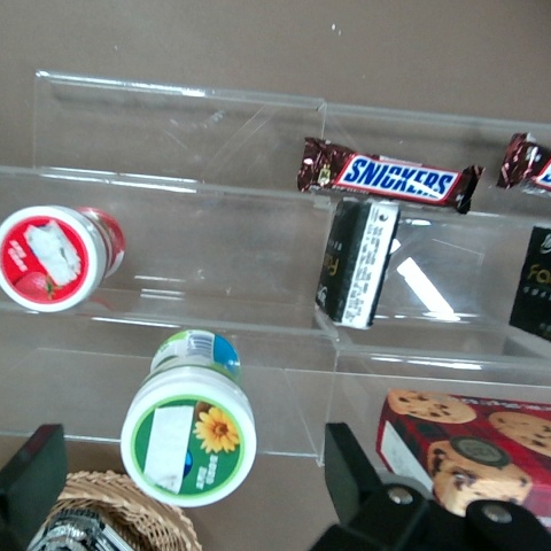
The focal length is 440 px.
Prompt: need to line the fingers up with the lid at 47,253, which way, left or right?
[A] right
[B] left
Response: B

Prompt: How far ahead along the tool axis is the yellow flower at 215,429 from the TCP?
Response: 2.1 cm

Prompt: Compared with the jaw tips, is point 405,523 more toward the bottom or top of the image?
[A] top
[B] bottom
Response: B

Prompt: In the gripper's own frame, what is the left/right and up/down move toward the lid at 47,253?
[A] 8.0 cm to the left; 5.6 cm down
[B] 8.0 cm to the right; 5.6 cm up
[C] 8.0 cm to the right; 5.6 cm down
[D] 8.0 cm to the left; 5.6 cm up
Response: D

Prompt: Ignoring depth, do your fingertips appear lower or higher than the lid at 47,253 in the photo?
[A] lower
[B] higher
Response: A

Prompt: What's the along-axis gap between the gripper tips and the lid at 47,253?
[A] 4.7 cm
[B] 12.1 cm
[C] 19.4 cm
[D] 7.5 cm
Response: D

